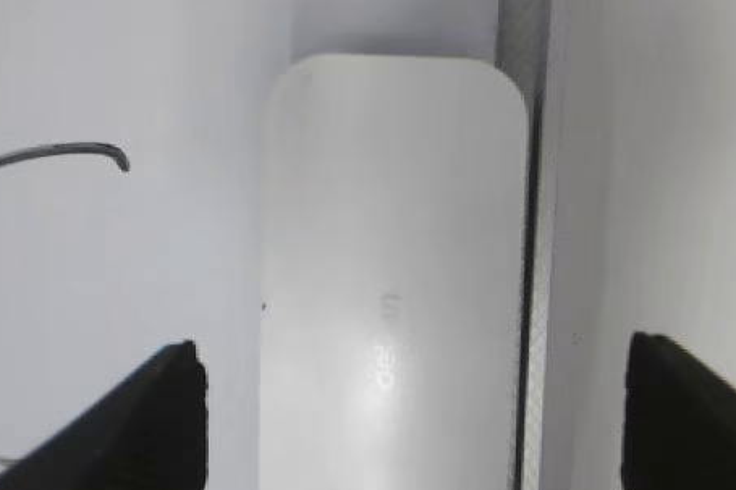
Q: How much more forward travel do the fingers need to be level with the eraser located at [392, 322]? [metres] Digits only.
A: 0.078
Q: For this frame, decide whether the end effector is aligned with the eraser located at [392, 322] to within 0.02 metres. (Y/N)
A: N
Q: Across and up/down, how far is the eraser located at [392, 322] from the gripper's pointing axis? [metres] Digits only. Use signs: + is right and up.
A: (-0.004, -0.035)
